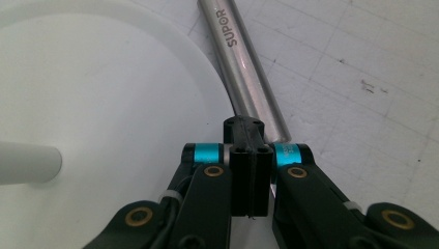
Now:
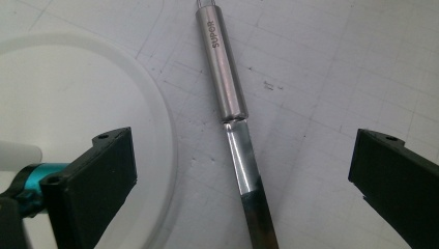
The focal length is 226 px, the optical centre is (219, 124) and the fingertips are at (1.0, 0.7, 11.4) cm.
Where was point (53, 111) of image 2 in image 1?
[78, 102]
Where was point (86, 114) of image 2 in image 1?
[122, 108]
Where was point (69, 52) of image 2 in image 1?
[102, 24]
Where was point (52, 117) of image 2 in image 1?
[77, 110]
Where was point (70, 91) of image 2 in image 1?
[102, 77]
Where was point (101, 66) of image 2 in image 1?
[143, 45]
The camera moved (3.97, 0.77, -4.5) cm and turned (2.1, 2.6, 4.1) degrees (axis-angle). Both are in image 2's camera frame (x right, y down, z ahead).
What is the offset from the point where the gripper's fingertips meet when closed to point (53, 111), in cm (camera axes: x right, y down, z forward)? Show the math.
In image 1: (78, 102)
Lens distortion: small, but the shift is too small to rely on once the turn is undone
Estimated depth ≈ 16.6 cm
Right of the camera ≈ -12.4 cm
Down from the camera ≈ -1.0 cm
Offset = (right, down, depth) − fingertips = (-12.4, -1.0, 16.6) − (1.0, 0.7, 11.4) = (-13.4, -1.7, 5.2) cm
Would the fingertips close on that exact spot? no
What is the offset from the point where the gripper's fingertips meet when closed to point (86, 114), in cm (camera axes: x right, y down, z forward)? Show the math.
In image 1: (122, 108)
Lens distortion: small
With the camera's turn undone = (122, 108) rotated by (-2.1, -2.6, -4.1) degrees = (109, 124)
Disparity in x = 109 − 86 = 23 px
Pixels from centre = 109 − 219 = -110 px
Depth = (focal length × move right − pixels from centre × move ahead) ÷ disparity = (226 × 3.97 − (-110) × (-4.5)) ÷ 23 = (897.22 − 495) ÷ 23 = 402.22 ÷ 23 = 17.5 cm
Right of the camera = (x − centre x) × depth ÷ focal length = (86 − 219) × 17.5 ÷ 226 = -10.3 cm
Down from the camera = (y − centre y) × depth ÷ focal length = (114 − 124) × 17.5 ÷ 226 = -0.8 cm
Offset = (right, down, depth) − fingertips = (-10.3, -0.8, 17.5) − (1.0, 0.7, 11.4) = (-11.3, -1.5, 6.1) cm
Would the fingertips close on that exact spot? no
